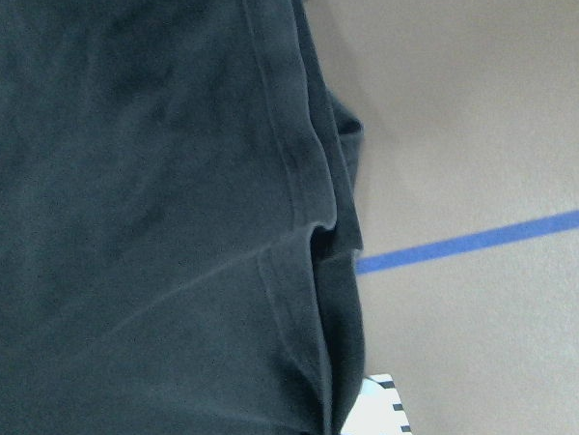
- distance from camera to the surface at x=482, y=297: 25.3 cm
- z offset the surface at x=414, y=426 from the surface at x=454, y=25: 9.4 cm
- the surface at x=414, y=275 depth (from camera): 25.6 cm
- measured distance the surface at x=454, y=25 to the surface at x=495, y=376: 20.3 cm
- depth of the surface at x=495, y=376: 27.2 cm
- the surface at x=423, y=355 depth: 27.5 cm
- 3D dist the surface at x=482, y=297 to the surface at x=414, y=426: 10.9 cm
